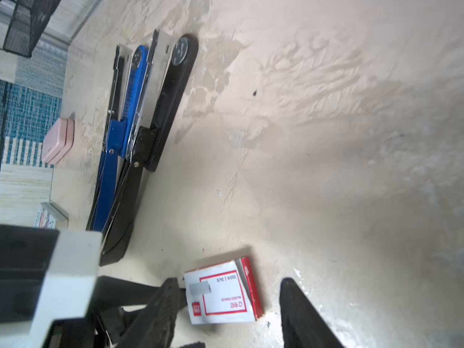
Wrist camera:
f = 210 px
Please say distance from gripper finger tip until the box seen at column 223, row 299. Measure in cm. Around 8.4 centimeters.
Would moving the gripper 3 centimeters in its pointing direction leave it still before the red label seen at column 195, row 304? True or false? True.
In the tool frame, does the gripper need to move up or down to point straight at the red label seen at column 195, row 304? Down.
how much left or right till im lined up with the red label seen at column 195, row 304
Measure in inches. Left: 1.1 inches.
